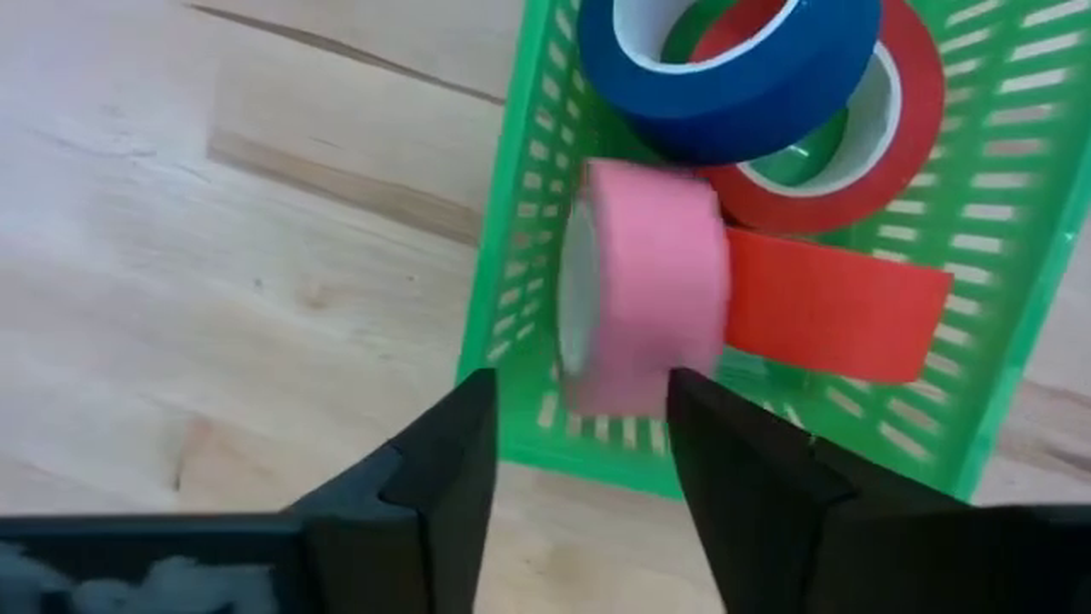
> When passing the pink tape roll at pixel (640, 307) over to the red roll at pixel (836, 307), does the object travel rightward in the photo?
Yes
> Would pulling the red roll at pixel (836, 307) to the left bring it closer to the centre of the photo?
Yes
